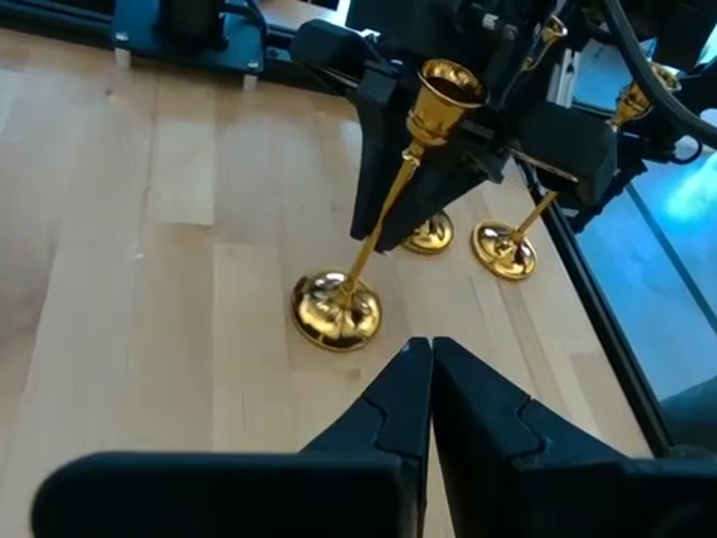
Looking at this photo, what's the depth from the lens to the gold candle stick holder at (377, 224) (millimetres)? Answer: The camera is 272 millimetres from the gold candle stick holder at (377, 224).
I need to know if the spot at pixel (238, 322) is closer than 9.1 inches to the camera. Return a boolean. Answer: False
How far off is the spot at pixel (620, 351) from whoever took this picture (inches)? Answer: Maybe 16.3 inches.
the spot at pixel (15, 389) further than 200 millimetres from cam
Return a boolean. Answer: True
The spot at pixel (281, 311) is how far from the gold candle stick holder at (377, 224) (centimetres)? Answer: My estimate is 10.4 centimetres.
